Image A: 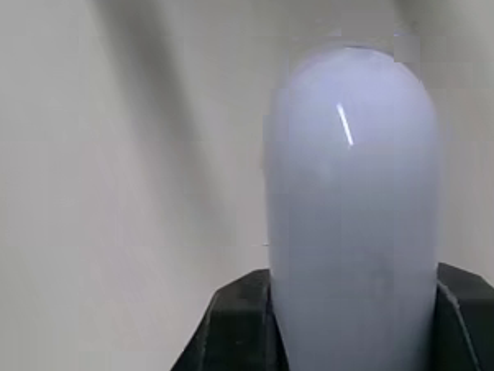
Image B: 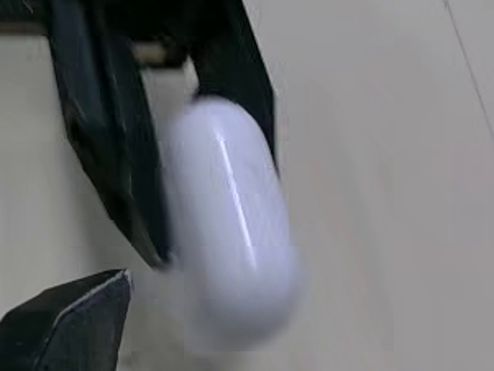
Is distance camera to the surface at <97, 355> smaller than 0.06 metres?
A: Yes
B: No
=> B
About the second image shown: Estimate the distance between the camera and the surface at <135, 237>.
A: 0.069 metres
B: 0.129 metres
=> B
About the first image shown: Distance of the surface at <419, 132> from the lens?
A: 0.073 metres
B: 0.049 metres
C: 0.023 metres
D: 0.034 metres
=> A
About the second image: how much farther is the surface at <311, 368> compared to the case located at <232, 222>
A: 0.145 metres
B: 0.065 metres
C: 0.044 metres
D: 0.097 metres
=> A
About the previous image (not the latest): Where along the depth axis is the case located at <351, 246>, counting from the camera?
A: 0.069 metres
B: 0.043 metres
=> A
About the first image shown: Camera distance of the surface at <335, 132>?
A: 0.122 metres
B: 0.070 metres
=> B
